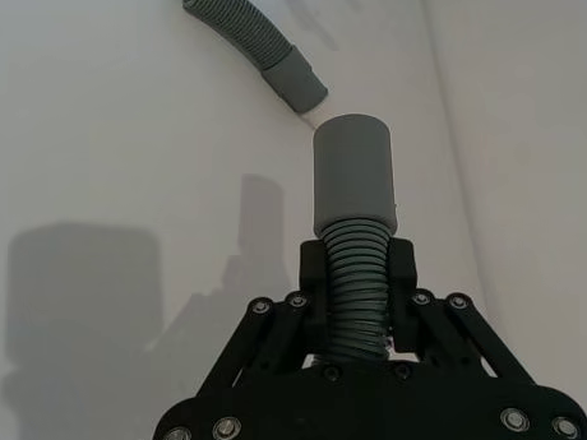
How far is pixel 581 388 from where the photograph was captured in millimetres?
470

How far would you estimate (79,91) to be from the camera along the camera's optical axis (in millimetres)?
214

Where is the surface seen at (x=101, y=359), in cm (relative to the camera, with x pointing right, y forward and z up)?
(-6.9, 18.9, -5.0)

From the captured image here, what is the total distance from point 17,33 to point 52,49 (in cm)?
1.3

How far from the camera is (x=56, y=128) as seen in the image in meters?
0.203

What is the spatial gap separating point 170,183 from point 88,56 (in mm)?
65

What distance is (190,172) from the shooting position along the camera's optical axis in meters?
0.245

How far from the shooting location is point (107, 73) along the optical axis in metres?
0.227

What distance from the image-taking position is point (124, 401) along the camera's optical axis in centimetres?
19.1

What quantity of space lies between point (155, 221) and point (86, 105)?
5.6cm

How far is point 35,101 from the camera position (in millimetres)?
199

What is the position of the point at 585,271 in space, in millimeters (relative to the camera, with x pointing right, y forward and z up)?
(295, 485, -52)

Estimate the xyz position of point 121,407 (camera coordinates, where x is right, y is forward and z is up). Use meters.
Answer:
(-0.061, 0.189, -0.067)

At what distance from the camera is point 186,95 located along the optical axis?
0.259 metres

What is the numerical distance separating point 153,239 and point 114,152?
1.59 inches

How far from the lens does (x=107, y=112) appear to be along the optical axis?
0.725ft

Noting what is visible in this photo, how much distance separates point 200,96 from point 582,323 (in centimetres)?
43.1
